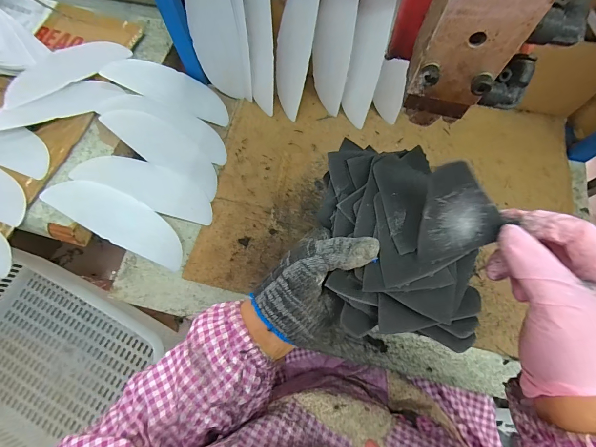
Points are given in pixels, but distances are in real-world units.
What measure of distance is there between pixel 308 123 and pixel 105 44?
0.35 metres

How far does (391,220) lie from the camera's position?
0.25m

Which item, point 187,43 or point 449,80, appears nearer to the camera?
point 449,80

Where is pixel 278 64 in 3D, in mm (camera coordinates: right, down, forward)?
(-30, -252, 507)

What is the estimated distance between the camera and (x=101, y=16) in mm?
562

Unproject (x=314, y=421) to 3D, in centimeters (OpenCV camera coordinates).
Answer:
(1.7, 19.9, 32.0)

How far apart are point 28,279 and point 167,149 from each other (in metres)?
0.65

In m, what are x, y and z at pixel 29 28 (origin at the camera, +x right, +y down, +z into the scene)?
(-0.454, -0.330, 0.541)

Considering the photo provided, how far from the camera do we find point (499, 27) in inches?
4.78

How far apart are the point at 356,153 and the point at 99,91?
444 millimetres

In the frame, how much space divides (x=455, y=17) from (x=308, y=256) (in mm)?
170

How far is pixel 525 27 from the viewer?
0.12 metres

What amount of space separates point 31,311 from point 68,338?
0.13 m

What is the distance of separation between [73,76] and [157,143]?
0.17m

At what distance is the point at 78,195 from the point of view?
0.44 m

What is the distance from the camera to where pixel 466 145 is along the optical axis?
50.2 cm

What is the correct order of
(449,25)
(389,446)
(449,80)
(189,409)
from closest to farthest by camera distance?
(449,25) < (449,80) < (189,409) < (389,446)

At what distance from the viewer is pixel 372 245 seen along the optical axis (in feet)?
0.76

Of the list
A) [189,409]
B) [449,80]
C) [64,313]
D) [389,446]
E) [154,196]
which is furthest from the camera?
[64,313]

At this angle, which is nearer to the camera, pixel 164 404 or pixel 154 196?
pixel 164 404

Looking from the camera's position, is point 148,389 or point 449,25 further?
point 148,389

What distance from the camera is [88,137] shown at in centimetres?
47.8

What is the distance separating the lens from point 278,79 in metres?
0.52
